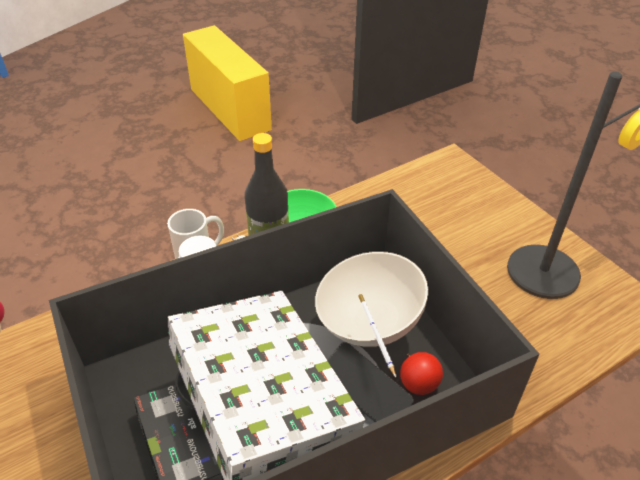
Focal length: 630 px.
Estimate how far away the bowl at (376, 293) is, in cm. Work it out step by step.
Physical size ≈ 17.7 cm
Endpoints: (335, 335), (409, 260)
Apparent size = √((409 − 335)² + (335 − 260)²) = 105 px
Depth = focal length × physical size / apparent size = 630 × 17.7 / 105 = 106.2 cm
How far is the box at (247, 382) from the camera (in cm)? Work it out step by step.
Physical size ≈ 19.3 cm
Endpoints: (194, 404), (321, 352)
Apparent size = √((321 − 194)² + (404 − 352)²) = 137 px
Depth = focal length × physical size / apparent size = 630 × 19.3 / 137 = 88.8 cm
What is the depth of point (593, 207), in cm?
234.0
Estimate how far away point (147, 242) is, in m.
2.195
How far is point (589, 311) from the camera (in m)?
1.156
